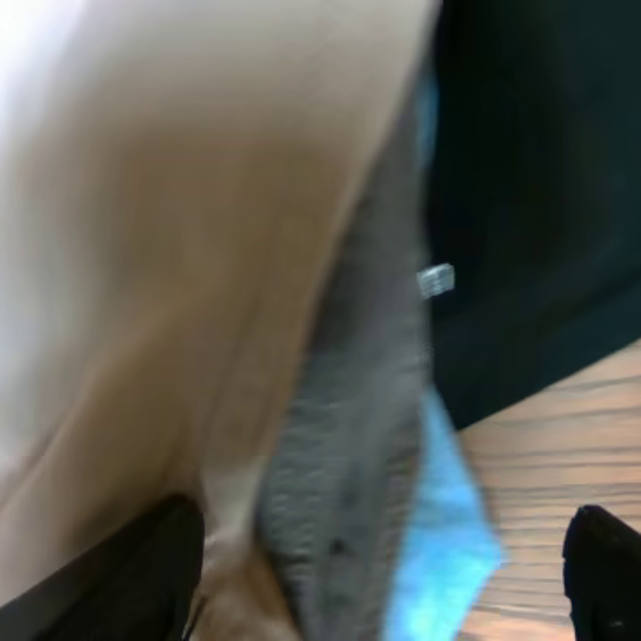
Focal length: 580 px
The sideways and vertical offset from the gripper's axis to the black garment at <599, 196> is 6 centimetres right and 4 centimetres up.
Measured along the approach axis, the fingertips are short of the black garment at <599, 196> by 8 centimetres.
